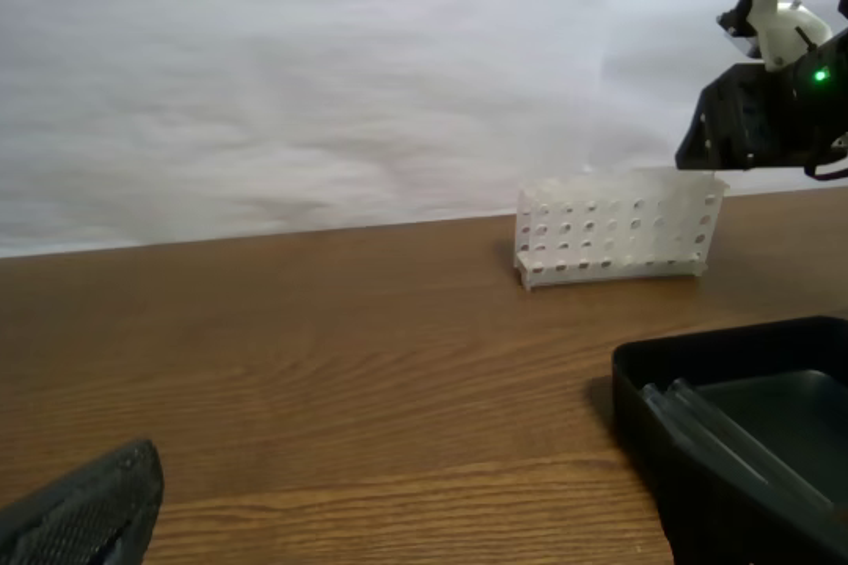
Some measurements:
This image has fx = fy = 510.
Query: gripper has to go left to reach the black tray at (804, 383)?
Result: no
Query: Along the line the hand is pointing, how far ahead of the fingertips does the black tray lie?
Result: about 0.235 meters
